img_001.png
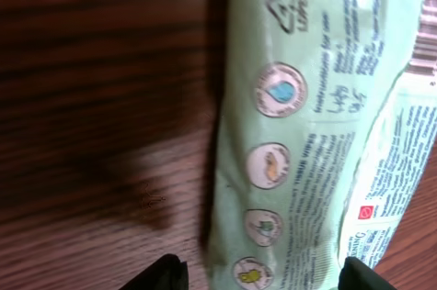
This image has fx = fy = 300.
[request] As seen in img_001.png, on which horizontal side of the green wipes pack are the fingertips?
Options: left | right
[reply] left
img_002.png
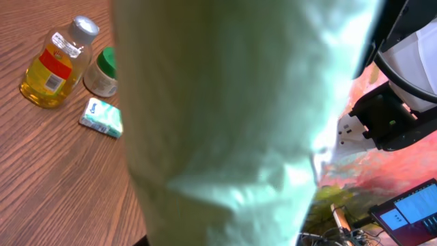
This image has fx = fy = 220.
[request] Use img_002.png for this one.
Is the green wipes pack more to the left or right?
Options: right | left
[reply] left
